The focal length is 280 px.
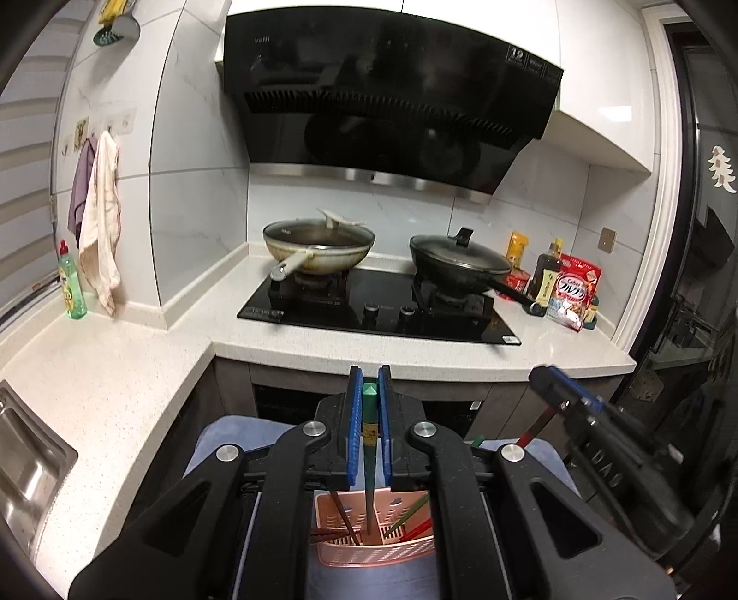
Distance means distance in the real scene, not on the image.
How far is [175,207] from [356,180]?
64.6cm

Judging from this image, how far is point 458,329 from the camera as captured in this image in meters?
0.748

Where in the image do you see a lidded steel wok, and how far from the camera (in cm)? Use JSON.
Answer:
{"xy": [318, 247], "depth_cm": 67.7}

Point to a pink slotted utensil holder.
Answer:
(375,552)

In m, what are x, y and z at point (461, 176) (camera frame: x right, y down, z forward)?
(0.317, -0.427, 0.885)

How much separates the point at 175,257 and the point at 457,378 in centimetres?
73.9

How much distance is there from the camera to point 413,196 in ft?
3.320

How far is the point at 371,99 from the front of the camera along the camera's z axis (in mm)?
640

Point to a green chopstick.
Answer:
(369, 434)

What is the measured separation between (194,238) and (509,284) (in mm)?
1056

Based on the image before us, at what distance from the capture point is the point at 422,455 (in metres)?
0.067

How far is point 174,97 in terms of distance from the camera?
387 millimetres

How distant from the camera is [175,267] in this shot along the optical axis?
582 mm

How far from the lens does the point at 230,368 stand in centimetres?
60.0

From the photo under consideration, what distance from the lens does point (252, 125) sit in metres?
0.732

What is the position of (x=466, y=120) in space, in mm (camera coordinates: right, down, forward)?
(279, -520, 671)

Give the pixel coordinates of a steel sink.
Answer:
(23, 462)

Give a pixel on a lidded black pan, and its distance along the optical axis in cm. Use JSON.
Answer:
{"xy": [461, 263], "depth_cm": 70.5}

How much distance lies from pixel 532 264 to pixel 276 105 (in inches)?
46.99

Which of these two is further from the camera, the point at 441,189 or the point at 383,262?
the point at 383,262

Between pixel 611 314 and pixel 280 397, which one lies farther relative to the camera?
pixel 611 314

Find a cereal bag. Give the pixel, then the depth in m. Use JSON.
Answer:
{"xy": [574, 291], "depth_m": 0.846}

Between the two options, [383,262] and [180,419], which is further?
[383,262]
